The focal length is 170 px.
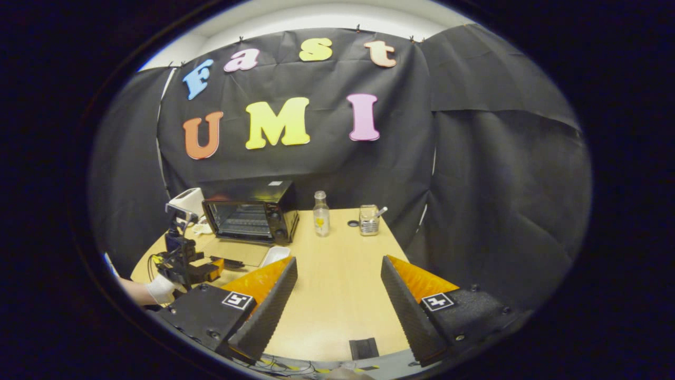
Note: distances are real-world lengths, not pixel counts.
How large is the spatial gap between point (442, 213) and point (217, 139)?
1.430 meters

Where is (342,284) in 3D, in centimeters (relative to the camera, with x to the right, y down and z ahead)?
(1.2, 28.8, 41.4)

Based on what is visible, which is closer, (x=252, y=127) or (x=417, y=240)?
(x=252, y=127)

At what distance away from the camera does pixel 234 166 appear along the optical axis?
838mm

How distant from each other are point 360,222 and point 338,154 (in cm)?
43.8

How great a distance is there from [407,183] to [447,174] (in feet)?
0.870

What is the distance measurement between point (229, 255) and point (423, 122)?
4.041 feet

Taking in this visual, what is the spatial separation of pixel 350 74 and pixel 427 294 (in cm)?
106.1

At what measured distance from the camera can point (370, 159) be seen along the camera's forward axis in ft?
2.971

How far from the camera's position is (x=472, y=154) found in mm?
581

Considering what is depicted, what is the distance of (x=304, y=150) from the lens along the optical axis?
85.9 centimetres

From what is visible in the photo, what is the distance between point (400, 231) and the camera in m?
1.100

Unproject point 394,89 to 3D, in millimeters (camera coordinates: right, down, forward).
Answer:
(320, -680, 749)

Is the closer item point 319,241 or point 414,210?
point 319,241

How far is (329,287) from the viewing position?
40.1 centimetres

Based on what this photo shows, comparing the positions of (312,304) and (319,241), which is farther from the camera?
(319,241)

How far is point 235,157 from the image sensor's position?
822 mm

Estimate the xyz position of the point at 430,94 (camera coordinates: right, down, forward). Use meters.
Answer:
(0.569, -0.703, 0.743)

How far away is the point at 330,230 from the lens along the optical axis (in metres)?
0.695

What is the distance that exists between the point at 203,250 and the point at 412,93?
1.411 m

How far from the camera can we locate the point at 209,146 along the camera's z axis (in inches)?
29.92

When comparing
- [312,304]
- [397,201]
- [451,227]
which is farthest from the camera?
[397,201]

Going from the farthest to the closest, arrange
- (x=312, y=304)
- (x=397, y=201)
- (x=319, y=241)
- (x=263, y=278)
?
(x=397, y=201) → (x=319, y=241) → (x=312, y=304) → (x=263, y=278)
